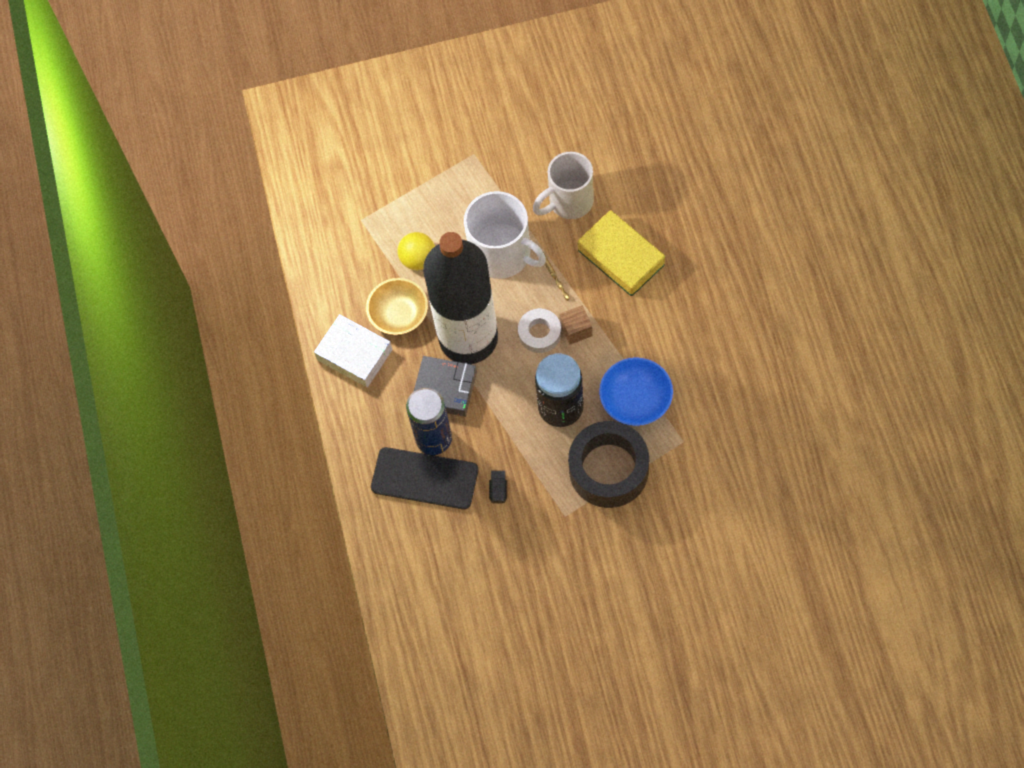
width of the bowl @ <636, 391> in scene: 0.10 m
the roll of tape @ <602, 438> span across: 0.11 m
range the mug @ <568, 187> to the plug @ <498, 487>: 0.49 m
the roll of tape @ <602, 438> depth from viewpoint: 2.66 m
